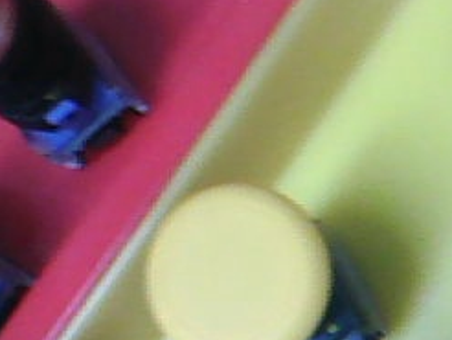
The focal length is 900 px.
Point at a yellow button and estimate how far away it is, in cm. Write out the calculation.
Pixel: (237, 267)
Opposite edges: (151, 248), (325, 306)
Apparent span = √((325 − 151)² + (306 − 248)²) = 183 px
Real span ≈ 3.9 cm
Depth = focal length × real span / apparent span = 900 × 3.9 / 183 = 19.2 cm
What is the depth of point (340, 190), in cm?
26.0
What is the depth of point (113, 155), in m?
0.276
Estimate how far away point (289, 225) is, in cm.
18.3
